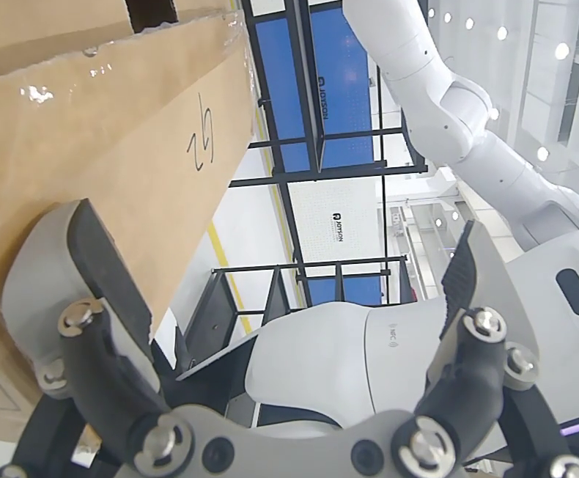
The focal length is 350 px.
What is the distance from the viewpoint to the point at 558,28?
11.928 feet

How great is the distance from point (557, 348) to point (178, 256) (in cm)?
41.2

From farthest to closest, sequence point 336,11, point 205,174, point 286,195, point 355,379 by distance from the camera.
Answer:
point 286,195 > point 336,11 > point 355,379 > point 205,174

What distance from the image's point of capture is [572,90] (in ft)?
12.247

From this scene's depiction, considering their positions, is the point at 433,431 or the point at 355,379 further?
the point at 355,379

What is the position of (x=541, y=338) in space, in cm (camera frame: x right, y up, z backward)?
(28.2, -11.2, -38.9)

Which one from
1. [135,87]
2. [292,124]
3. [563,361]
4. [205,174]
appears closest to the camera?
[135,87]

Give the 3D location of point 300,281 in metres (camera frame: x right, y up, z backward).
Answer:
(0.112, -0.414, -3.535)

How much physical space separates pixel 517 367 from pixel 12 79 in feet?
0.442

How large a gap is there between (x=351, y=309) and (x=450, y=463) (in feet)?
1.753

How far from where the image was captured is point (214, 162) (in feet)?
0.726

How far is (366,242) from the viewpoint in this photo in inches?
149.06

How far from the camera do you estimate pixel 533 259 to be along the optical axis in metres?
0.471

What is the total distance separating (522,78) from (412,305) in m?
5.164

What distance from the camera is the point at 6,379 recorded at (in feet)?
0.307

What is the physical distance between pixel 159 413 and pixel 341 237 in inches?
148.11

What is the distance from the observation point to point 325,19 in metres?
2.732

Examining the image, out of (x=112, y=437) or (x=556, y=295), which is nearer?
(x=112, y=437)

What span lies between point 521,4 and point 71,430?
18.799ft

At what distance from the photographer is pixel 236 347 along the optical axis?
74.2 cm

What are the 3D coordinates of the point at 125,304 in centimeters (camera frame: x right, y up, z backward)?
(-4.2, -1.7, -9.2)

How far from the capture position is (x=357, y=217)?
3.628 m

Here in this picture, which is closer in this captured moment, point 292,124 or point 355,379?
point 355,379
